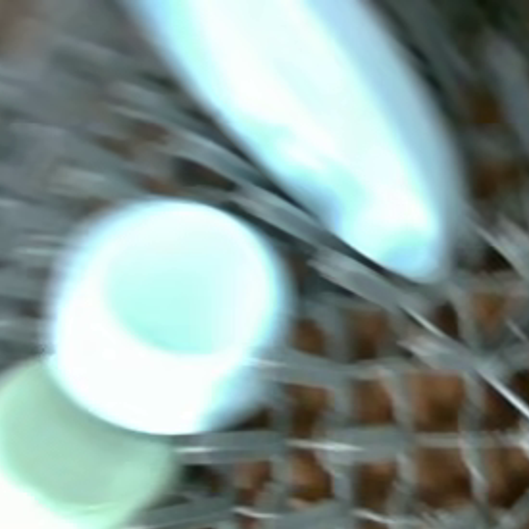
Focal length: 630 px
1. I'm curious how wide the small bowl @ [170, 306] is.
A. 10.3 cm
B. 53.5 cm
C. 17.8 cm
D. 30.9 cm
A
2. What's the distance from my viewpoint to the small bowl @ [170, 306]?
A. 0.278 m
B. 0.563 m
A
